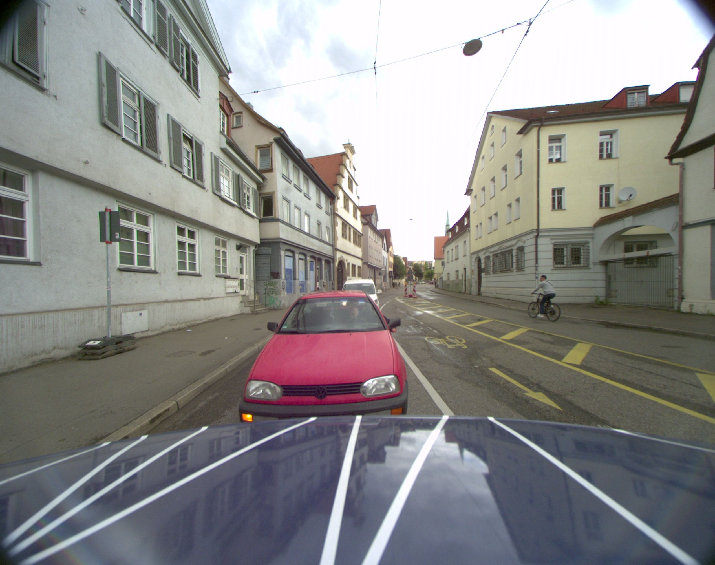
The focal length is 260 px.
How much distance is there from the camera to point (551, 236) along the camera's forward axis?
15.3m

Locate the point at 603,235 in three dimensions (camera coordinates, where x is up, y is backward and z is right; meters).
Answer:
(2.63, -14.43, 13.91)

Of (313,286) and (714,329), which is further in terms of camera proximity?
(313,286)

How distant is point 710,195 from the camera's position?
9.59 m

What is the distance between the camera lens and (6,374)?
4.12 m

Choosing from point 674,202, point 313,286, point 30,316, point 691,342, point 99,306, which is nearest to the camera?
point 30,316

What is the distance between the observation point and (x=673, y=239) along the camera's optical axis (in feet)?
35.8

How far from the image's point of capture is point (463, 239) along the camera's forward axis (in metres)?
30.6

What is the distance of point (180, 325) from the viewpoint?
8.06m

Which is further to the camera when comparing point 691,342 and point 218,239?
point 218,239

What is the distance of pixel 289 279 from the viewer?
15.6 m

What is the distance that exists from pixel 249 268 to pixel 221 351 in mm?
7803

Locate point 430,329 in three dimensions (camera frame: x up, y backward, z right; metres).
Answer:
(-1.63, -8.88, 2.55)

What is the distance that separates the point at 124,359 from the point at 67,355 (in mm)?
849

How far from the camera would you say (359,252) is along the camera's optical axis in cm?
3275

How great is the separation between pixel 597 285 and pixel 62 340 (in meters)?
22.0

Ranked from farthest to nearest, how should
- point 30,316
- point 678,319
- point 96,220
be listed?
1. point 678,319
2. point 96,220
3. point 30,316

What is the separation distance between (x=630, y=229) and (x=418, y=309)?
11.2 m

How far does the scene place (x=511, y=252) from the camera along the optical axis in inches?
736

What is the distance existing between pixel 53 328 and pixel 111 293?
1.28 metres

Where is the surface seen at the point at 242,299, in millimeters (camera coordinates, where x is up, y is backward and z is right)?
(-843, -12581, -5606)

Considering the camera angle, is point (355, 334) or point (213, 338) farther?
point (213, 338)

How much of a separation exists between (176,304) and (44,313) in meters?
3.34
